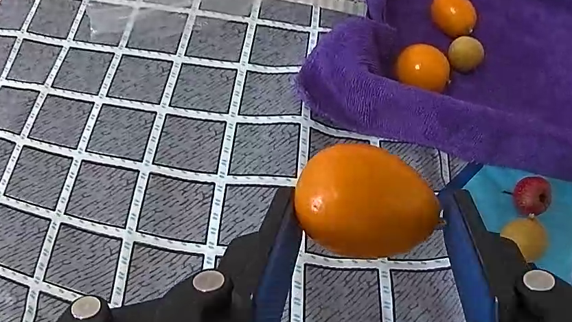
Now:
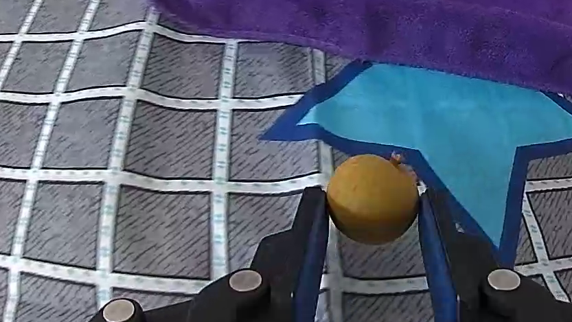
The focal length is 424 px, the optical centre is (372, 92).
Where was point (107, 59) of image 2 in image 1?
[270, 148]
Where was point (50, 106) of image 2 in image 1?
[215, 185]
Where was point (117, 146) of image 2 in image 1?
hidden
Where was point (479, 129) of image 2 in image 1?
[556, 219]
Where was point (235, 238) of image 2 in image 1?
[398, 303]
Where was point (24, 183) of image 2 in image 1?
[200, 257]
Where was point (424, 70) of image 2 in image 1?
[518, 171]
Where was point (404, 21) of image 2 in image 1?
[515, 139]
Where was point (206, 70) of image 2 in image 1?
hidden
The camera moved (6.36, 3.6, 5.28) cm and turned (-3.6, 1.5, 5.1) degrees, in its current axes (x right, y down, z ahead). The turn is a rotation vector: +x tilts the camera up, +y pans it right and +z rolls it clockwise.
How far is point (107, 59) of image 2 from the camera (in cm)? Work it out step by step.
Match in image 1: (270, 148)
Lens distortion: too large to triangulate
Estimated depth ≈ 16.7 cm
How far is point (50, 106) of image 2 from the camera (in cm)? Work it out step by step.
Match in image 1: (215, 185)
Lens distortion: too large to triangulate
Estimated depth ≈ 14.9 cm
